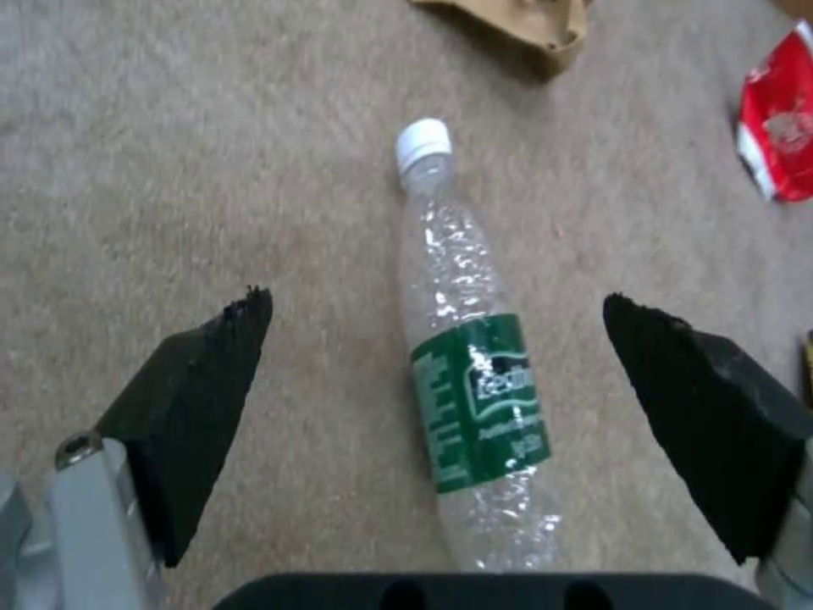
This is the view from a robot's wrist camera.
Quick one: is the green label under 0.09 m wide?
yes
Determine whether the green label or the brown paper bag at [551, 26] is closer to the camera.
the green label
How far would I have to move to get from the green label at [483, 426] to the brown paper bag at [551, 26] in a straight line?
roughly 0.237 m
